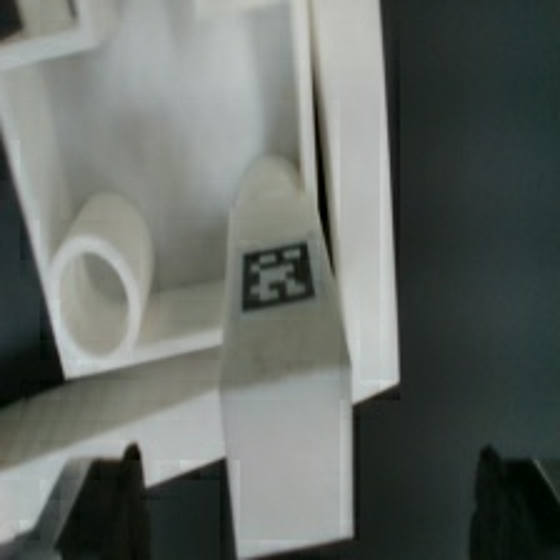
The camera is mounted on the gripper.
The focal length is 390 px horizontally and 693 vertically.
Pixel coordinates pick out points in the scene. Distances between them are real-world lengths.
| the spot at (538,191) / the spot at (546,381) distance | 0.064 meters |
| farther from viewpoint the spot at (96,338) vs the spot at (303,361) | The spot at (96,338) |
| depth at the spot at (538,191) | 0.179 meters |
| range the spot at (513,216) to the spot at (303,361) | 0.138 meters |
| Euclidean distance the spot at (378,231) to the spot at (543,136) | 0.086 meters |
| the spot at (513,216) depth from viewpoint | 0.181 meters |
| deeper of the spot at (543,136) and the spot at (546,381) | The spot at (546,381) |
